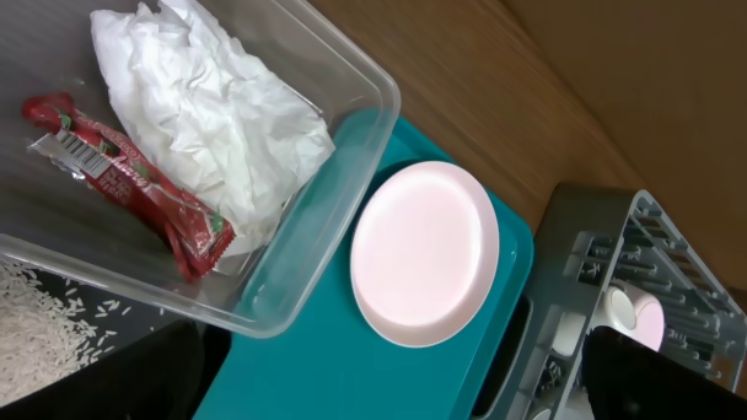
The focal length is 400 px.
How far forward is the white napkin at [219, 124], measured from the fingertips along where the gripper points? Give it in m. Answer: 0.199 meters from the fingertips.
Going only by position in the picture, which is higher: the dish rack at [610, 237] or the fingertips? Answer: The dish rack at [610, 237] is higher in the picture.
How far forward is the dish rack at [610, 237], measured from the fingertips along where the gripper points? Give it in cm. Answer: About 31.6 centimeters, forward only.
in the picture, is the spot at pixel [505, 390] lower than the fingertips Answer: Yes.
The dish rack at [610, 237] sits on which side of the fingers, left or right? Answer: I'm going with right.
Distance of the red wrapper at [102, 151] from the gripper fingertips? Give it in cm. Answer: Around 22.2 centimeters to the red wrapper at [102, 151].
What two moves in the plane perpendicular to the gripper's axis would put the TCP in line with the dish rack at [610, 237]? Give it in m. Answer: You'd move 0.244 meters to the right and 0.164 meters down.
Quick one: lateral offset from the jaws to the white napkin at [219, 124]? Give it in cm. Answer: That's 12.1 centimeters to the left.
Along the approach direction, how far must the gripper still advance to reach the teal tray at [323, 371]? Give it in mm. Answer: The teal tray at [323, 371] is 191 millimeters ahead.
